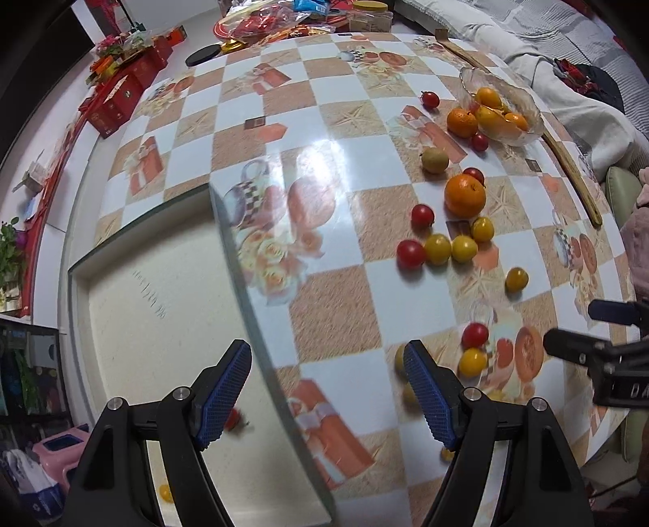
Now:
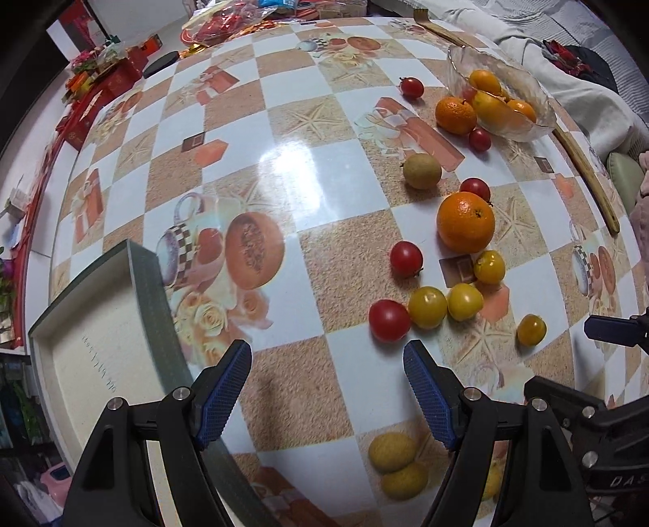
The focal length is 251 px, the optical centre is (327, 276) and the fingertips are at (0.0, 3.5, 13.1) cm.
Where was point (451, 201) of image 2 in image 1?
[454, 179]
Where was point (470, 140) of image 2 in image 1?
[472, 142]
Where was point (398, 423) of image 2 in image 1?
[417, 338]
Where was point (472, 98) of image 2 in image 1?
[475, 110]
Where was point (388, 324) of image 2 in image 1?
[410, 256]
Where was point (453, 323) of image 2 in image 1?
[456, 265]
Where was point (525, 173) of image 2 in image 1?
[516, 170]
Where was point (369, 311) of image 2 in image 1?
[396, 248]
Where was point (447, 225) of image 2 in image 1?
[451, 196]
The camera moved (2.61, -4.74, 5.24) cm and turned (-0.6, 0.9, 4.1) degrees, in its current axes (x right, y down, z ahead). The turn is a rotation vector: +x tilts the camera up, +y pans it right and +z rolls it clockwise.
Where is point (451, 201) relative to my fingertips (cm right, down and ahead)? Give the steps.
Same point in image 1: (454, 179)
Lens distortion: too large to triangulate
Depth ≈ 13.0 cm
Right of the camera ≈ 7.3 cm
Down from the camera ≈ -4.5 cm
Offset = (right, down, depth) - fingertips = (7.3, -4.5, 13.0) - (0.0, 3.5, 13.1) = (7.3, -8.0, -0.1) cm
Between the fingers? no
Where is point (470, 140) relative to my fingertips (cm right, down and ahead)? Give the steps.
Same point in image 1: (472, 142)
Lens distortion: too large to triangulate
Depth ≈ 16.3 cm
Right of the camera ≈ 12.1 cm
Down from the camera ≈ -11.5 cm
Offset = (right, down, depth) - fingertips = (12.1, -11.5, 16.3) - (0.0, 3.5, 13.1) = (12.1, -15.0, 3.2) cm
Between the fingers? no
